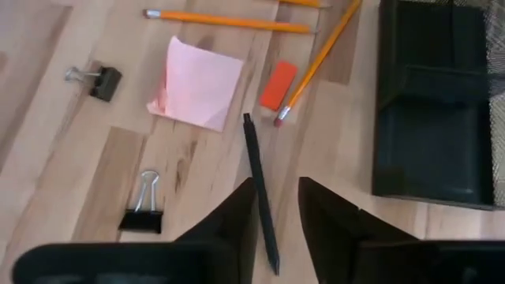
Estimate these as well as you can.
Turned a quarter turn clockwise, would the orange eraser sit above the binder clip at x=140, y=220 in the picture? no
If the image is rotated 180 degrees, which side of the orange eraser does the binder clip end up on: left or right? right
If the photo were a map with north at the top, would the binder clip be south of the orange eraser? yes
